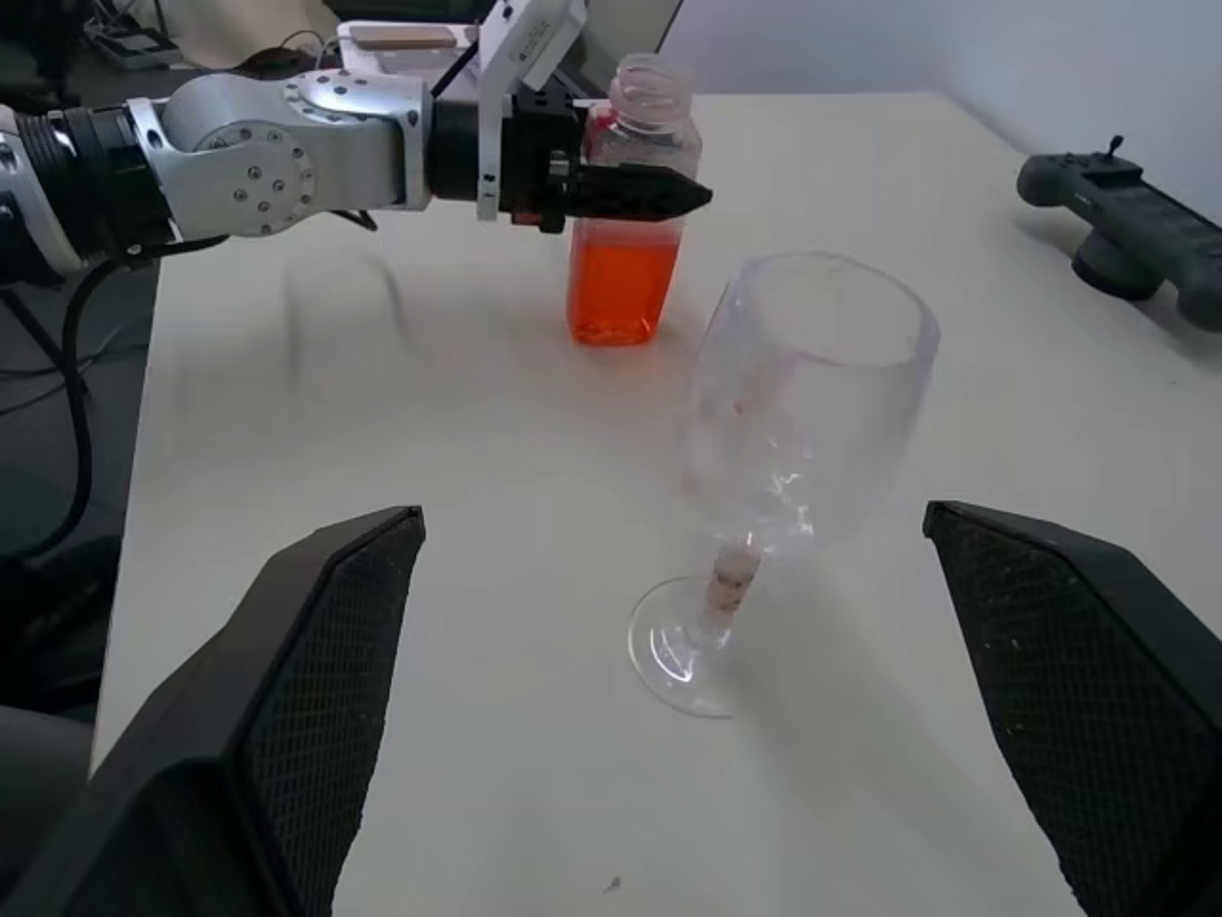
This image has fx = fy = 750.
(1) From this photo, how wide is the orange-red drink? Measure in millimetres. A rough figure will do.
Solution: 58
